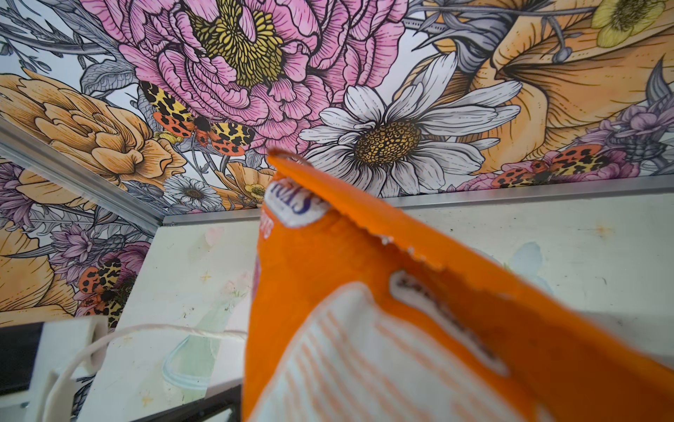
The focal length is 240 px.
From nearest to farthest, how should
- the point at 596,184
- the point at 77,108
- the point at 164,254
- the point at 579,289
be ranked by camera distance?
the point at 579,289 → the point at 77,108 → the point at 596,184 → the point at 164,254

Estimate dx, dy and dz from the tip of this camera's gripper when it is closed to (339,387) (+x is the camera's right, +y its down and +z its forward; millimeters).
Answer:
(4, -6, -25)

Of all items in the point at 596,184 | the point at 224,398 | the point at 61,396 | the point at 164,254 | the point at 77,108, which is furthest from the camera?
the point at 164,254

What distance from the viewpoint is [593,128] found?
317mm

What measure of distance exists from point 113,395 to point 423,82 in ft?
2.371

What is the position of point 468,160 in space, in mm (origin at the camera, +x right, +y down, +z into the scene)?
(226, -96, 385)

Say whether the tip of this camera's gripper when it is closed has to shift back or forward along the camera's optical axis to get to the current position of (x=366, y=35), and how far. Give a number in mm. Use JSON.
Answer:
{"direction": "forward", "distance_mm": 153}

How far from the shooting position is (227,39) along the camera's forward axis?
0.264 metres

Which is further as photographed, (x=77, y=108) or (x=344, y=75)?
(x=77, y=108)

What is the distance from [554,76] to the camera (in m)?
0.265

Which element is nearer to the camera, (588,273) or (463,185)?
(588,273)

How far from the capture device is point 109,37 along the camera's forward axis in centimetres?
27.4

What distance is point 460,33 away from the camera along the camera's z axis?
0.782 ft

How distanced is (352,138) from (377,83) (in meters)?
0.089

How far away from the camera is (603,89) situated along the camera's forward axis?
27.3cm

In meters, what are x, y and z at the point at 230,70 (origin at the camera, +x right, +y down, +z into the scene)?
(-0.124, -0.178, 0.293)

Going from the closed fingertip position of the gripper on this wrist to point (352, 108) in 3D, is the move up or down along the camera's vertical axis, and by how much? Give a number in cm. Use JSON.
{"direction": "up", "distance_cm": 19.7}

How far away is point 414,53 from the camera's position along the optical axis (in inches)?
10.16

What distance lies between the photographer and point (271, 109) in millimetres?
336

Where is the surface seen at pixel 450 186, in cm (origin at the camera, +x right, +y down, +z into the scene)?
(22.9, -6.6, 44.7)

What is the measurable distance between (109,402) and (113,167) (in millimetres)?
429

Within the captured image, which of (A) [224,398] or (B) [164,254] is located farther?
(B) [164,254]

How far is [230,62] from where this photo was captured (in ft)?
0.935

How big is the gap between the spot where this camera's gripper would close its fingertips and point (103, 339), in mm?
131

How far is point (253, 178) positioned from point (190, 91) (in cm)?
17.9

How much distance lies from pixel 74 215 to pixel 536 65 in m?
0.822

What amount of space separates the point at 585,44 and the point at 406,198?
287mm
